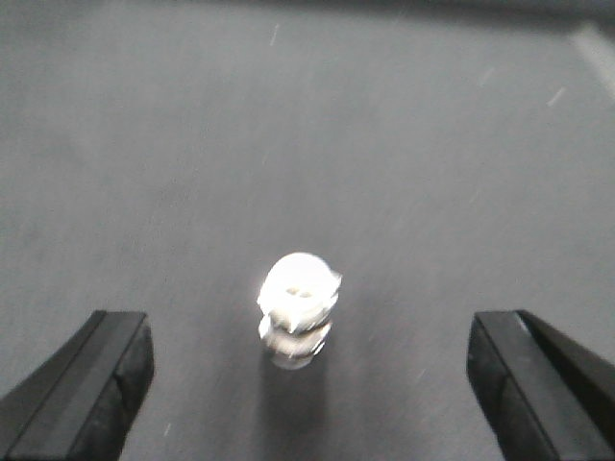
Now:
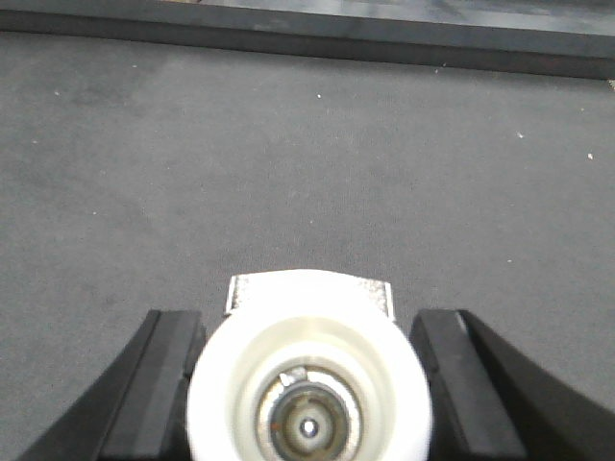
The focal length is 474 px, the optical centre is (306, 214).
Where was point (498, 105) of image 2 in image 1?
[461, 49]
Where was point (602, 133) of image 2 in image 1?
[565, 80]
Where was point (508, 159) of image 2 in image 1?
[471, 102]
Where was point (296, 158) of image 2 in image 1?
[249, 94]
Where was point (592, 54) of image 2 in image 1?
[556, 2]
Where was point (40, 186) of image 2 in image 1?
out of view
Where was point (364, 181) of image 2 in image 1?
[322, 119]
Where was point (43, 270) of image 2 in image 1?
out of view
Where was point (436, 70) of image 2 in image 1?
[399, 14]
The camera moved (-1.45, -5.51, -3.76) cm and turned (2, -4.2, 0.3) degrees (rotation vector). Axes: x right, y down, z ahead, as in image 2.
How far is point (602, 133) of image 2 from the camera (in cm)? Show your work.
Same point in image 1: (565, 80)
Lens distortion: small
Corrected for the turn = (565, 80) rotated by (-2, 4.2, -0.3) degrees = (609, 91)
Parallax in y = 91 - 133 = -42 px
Pixels from centre = 91 - 214 = -123 px
Depth = (focal length * move down - pixels from centre * move ahead) / parallax = (474 * (-5.51) - (-123) * (-3.76)) / (-42) = (-2611.74 - 462.48) / (-42) = -3074.22 / (-42) = 73.2 cm
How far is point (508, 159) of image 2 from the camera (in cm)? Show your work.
Same point in image 1: (471, 102)
Lens distortion: small
Corrected for the turn = (471, 102) rotated by (-2, 4.2, -0.3) degrees = (509, 115)
Parallax in y = 115 - 159 = -44 px
Pixels from centre = 115 - 214 = -99 px
Depth = (focal length * move down - pixels from centre * move ahead) / parallax = (474 * (-5.51) - (-99) * (-3.76)) / (-44) = (-2611.74 - 372.24) / (-44) = -2983.98 / (-44) = 67.8 cm
